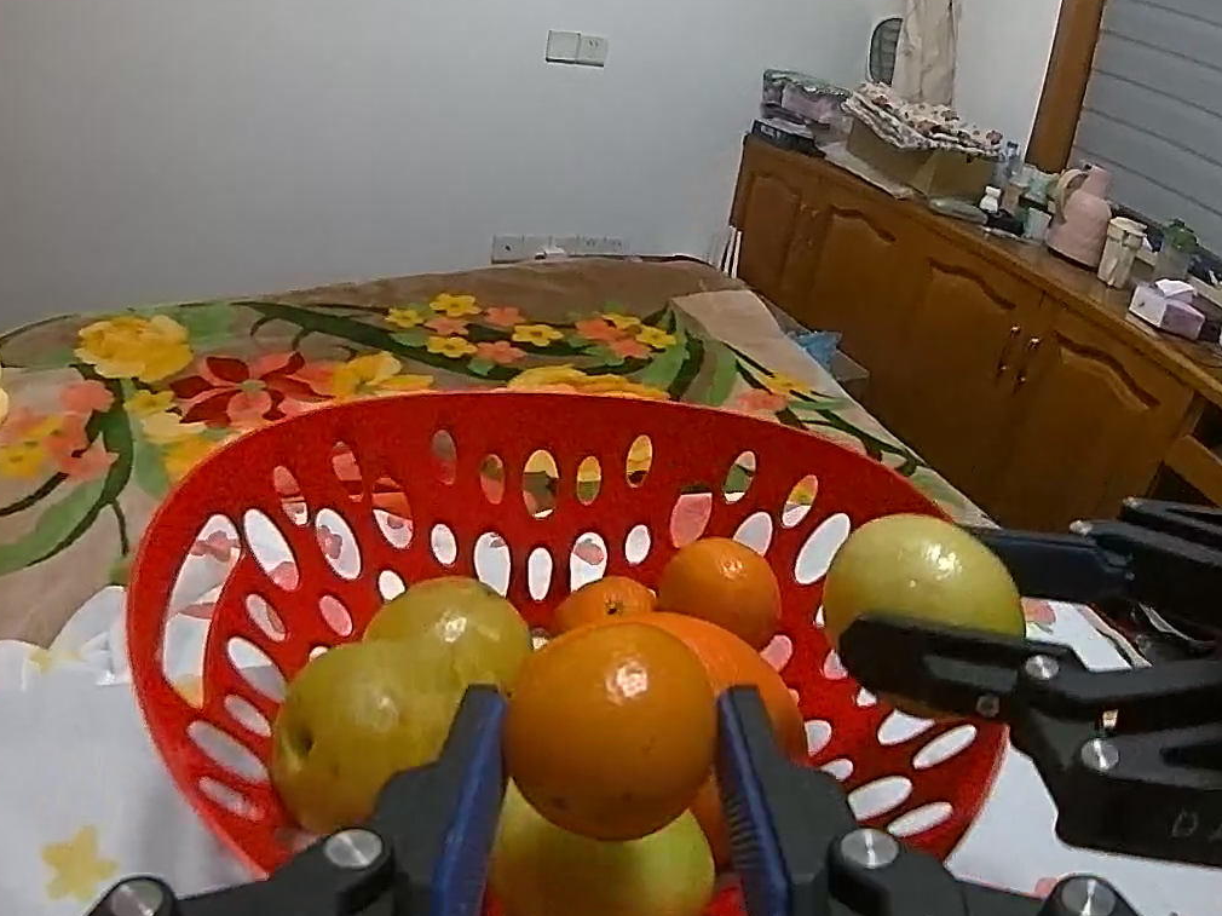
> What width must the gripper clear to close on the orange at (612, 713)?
0.033 metres
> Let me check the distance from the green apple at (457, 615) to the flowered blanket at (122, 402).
0.920 metres
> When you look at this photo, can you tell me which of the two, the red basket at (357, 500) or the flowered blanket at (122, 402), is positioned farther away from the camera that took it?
The flowered blanket
